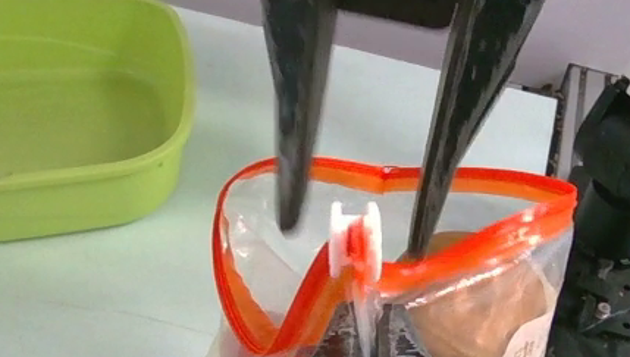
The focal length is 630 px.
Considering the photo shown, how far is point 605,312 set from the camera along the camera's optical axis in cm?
45.1

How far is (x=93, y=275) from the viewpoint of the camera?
489 mm

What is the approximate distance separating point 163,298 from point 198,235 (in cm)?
6.8

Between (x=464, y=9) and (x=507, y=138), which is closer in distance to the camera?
(x=464, y=9)

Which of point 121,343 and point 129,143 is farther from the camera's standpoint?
point 129,143

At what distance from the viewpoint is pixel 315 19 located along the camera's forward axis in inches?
6.14

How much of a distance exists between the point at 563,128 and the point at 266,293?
0.561m

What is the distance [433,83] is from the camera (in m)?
0.717

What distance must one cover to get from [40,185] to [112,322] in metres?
0.106

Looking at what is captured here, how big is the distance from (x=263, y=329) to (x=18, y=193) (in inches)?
13.68

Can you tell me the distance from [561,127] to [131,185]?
450mm

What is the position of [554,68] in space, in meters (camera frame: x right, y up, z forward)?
(0.297, 0.136, 0.769)

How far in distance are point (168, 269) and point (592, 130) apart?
1.101 ft

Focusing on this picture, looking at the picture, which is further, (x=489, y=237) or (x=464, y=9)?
(x=489, y=237)

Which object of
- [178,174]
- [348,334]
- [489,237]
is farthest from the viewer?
[178,174]

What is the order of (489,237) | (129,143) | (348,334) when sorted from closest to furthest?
1. (348,334)
2. (489,237)
3. (129,143)

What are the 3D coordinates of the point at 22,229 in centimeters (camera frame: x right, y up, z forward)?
(-21.8, -4.0, 49.9)

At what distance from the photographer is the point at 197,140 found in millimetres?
620

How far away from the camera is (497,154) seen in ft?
2.040

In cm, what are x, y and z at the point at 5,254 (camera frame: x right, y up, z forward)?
(-23.3, -5.9, 50.2)

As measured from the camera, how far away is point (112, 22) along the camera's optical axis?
0.669 m

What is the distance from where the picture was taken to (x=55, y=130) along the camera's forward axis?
620mm

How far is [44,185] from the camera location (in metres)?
0.460
